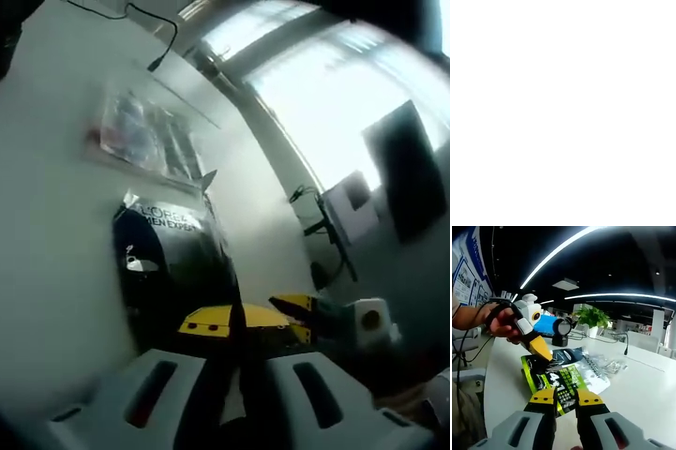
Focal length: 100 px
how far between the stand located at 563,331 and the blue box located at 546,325 38 centimetres
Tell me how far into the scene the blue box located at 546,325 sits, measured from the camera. 82 centimetres
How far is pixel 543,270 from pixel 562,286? 126 centimetres
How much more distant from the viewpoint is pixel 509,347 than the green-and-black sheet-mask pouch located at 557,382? 20 centimetres
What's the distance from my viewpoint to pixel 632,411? 11 centimetres
